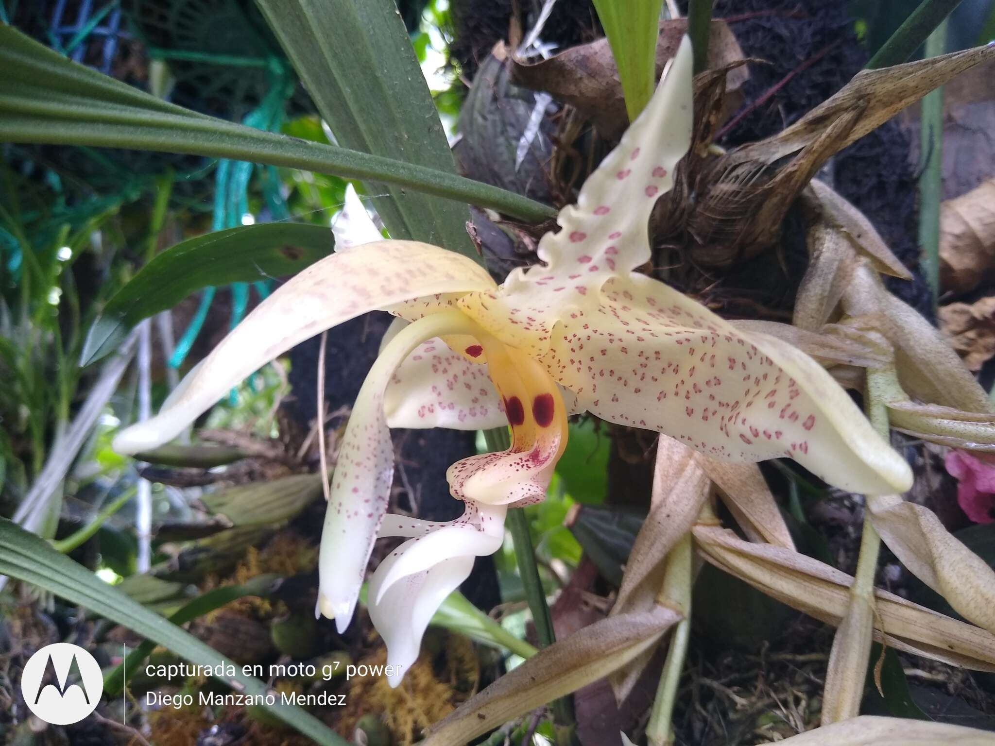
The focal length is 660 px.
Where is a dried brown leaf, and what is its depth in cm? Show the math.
Location: (659, 541)
Edge pixels: (615, 698), (687, 448)
Span in pixels = sqrt((687 - 615)^2 + (698 - 448)^2) = 260 px
Real span ≈ 6.7 cm
Distance = focal length * real span / span in pixels = 660 * 6.7 / 260 = 17.0 cm
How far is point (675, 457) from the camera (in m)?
0.180
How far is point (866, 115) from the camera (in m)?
0.152
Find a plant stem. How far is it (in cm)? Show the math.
Location: (861, 592)
Edge pixels: (843, 717), (884, 371)
Span in pixels = sqrt((884 - 843)^2 + (717 - 371)^2) = 348 px
Real span ≈ 7.7 cm
Distance = focal length * real span / span in pixels = 660 * 7.7 / 348 = 14.6 cm
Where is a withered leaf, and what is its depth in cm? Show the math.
Location: (601, 74)
Edge pixels: (515, 81), (742, 56)
Span in pixels = sqrt((742 - 515)^2 + (81 - 56)^2) = 228 px
Real span ≈ 6.0 cm
Distance = focal length * real span / span in pixels = 660 * 6.0 / 228 = 17.4 cm
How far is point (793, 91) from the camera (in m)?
0.216
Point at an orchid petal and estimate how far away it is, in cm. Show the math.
Location: (307, 318)
Edge pixels: (113, 444), (454, 253)
Span in pixels = sqrt((454 - 113)^2 + (444 - 253)^2) = 391 px
Real span ≈ 6.6 cm
Distance = focal length * real span / span in pixels = 660 * 6.6 / 391 = 11.1 cm
